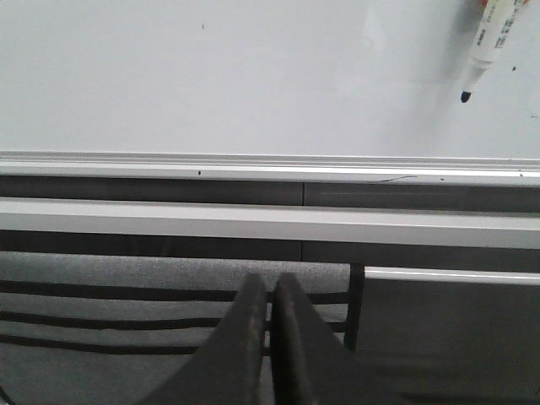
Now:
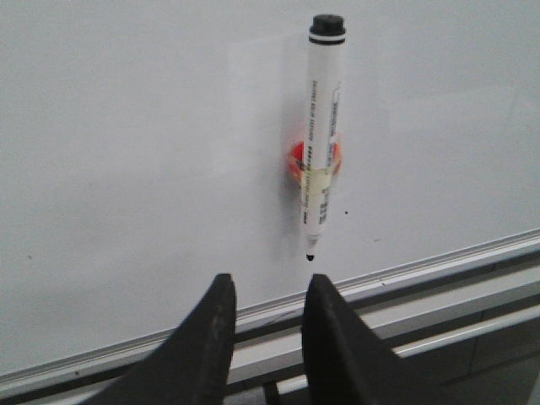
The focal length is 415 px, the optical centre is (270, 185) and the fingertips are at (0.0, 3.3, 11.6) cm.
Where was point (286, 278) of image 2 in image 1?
[422, 134]
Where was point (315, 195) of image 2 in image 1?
[503, 5]
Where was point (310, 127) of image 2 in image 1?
out of view
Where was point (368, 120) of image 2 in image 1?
out of view
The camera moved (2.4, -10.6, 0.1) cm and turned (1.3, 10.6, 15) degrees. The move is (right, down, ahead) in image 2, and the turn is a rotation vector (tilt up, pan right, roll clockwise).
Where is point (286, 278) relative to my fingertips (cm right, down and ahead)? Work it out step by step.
Match in image 1: (422, 134)
Lens distortion: small
With the camera's turn undone = (422, 134) rotated by (-1.3, -10.6, -15) degrees = (324, 119)
Disparity in y = 119 − 278 = -159 px
Pixels from centre = 119 − 185 = -66 px
Depth = (focal length × move down − pixels from centre × move ahead) ÷ disparity = (415 × (-10.6) − (-66) × 0.1) ÷ (-159) = (-4399 − (-6.6)) ÷ (-159) = -4392.4 ÷ (-159) = 27.6 cm
Right of the camera = (x − centre x) × depth ÷ focal length = (286 − 270) × 27.6 ÷ 415 = 1.1 cm
Down from the camera = (y − centre y) × depth ÷ focal length = (278 − 185) × 27.6 ÷ 415 = 6.2 cm
Offset = (right, down, depth) − fingertips = (1.1, 6.2, 27.6) − (0.0, 3.3, 11.6) = (1.1, 2.9, 16.0) cm
Would the fingertips close on that exact spot? no
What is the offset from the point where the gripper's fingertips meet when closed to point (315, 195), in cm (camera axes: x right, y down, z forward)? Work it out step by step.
Match in image 1: (503, 5)
Lens distortion: small
With the camera's turn undone = (503, 5) rotated by (-1.3, -10.6, -15) degrees = (362, -12)
Disparity in y = -12 − 195 = -207 px
Pixels from centre = -12 − 185 = -197 px
Depth = (focal length × move down − pixels from centre × move ahead) ÷ disparity = (415 × (-10.6) − (-197) × 0.1) ÷ (-207) = (-4399 − (-19.7)) ÷ (-207) = -4379.3 ÷ (-207) = 21.2 cm
Right of the camera = (x − centre x) × depth ÷ focal length = (315 − 270) × 21.2 ÷ 415 = 2.3 cm
Down from the camera = (y − centre y) × depth ÷ focal length = (195 − 185) × 21.2 ÷ 415 = 0.5 cm
Offset = (right, down, depth) − fingertips = (2.3, 0.5, 21.2) − (0.0, 3.3, 11.6) = (2.3, -2.8, 9.6) cm
Would the fingertips close on that exact spot? no
